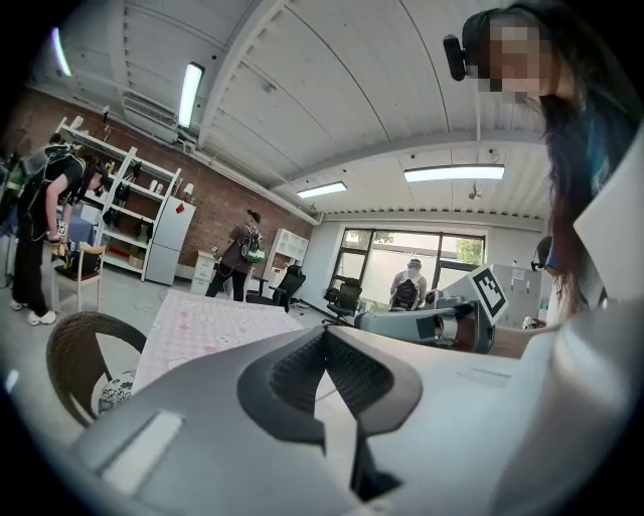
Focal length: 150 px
> How far is the surface at (250, 171) from me, looking through this camera?
a. 10 ft b. 6 ft
a. 10 ft
> How far is the surface at (232, 187) from me, looking through this camera?
a. 5 ft b. 10 ft
b. 10 ft
> How far is the surface at (268, 231) from me, looking through this camera?
a. 20 ft b. 13 ft
b. 13 ft
